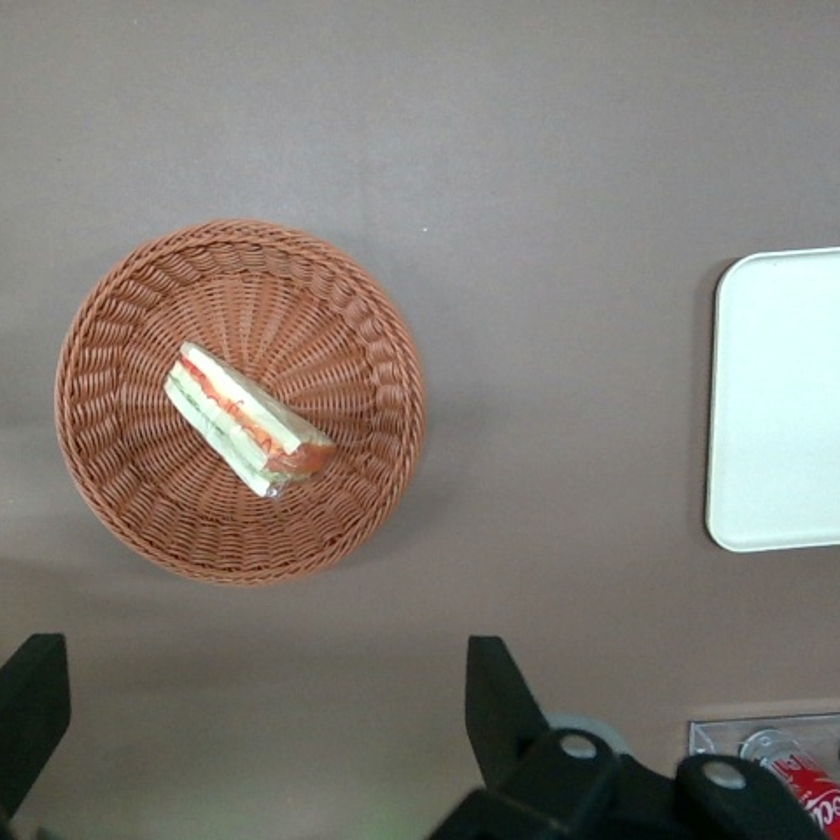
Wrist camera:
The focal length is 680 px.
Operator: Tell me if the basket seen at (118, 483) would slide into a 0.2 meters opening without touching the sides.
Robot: No
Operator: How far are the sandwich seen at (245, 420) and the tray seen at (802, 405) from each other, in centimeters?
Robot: 48.8
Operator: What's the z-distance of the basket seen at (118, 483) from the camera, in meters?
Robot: 0.571
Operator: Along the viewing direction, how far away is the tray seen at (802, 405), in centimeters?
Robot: 59.4
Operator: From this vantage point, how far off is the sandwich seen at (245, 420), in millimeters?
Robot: 496
